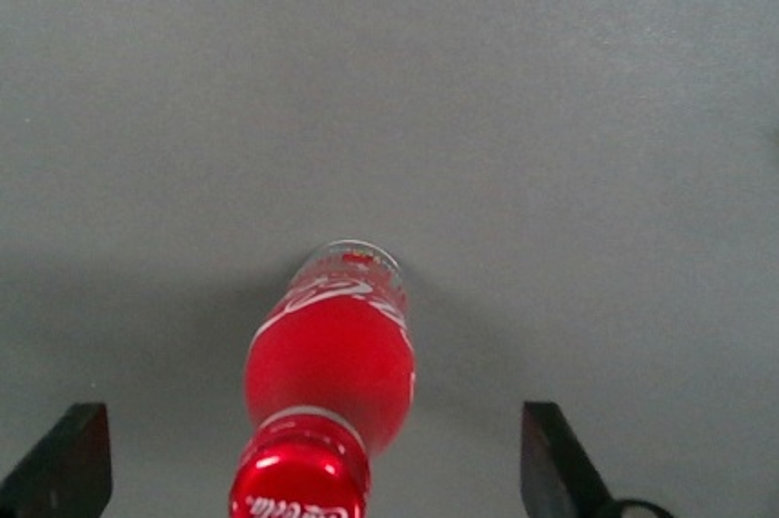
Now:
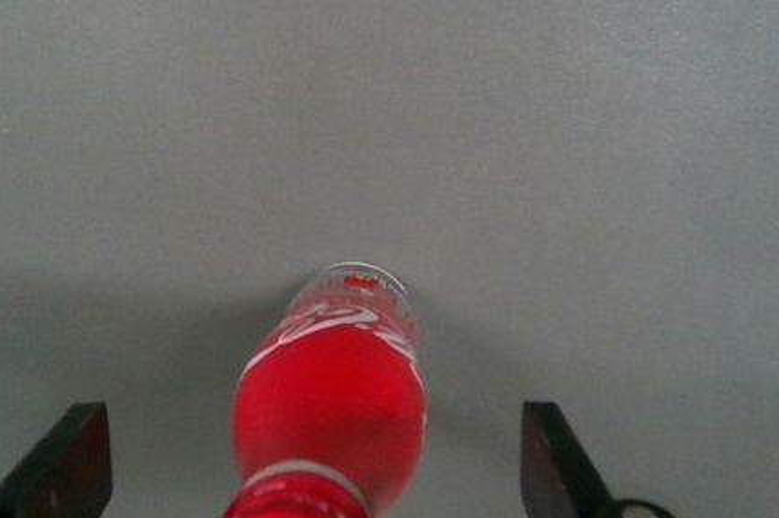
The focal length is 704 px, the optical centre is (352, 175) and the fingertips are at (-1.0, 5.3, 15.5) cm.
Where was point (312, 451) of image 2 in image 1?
[316, 399]
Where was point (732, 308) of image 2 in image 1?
[697, 281]
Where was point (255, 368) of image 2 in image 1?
[265, 332]
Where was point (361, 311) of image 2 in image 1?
[357, 284]
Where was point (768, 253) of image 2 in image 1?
[731, 231]
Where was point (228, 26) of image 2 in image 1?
[233, 22]
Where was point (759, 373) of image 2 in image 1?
[721, 341]
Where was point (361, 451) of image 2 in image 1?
[358, 401]
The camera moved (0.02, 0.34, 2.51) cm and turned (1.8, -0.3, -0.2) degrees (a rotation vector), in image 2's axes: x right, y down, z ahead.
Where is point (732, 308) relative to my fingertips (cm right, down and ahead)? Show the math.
In image 1: (697, 281)
Lens distortion: small
Without the rotation = (697, 281) rotated by (-1.8, 0.3, 0.2) degrees = (703, 305)
Disparity in x = 703 - 732 = -29 px
Pixels from centre = 703 - 352 = 351 px
Depth = (focal length * move right - pixels from centre * move ahead) / disparity = (704 * 0.02 - 351 * 2.51) / (-29) = (14.08 - 881.01) / (-29) = -866.93 / (-29) = 29.9 cm
Right of the camera ≈ 16.3 cm
Down from the camera ≈ 5.7 cm
Offset = (right, down, depth) - fingertips = (16.3, 5.7, 29.9) - (-1.0, 5.3, 15.5) = (17.3, 0.4, 14.4) cm
Between the fingers? no
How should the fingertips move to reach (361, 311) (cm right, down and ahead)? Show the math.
In image 1: (357, 284)
Lens distortion: small
Without the rotation = (357, 284) rotated by (-1.8, 0.3, 0.2) degrees = (360, 307)
Disparity in y = 307 - 311 = -4 px, too small to triangulate
Depth by eye ≈ 20.9 cm
Right of the camera = (x - centre x) * depth / focal length = (361 - 352) * 20.9 / 704 = 0.3 cm
Down from the camera = (y - centre y) * depth / focal length = (311 - 175) * 20.9 / 704 = 4.0 cm
Offset = (right, down, depth) - fingertips = (0.3, 4.0, 20.9) - (-1.0, 5.3, 15.5) = (1.3, -1.3, 5.4) cm
Between the fingers? no
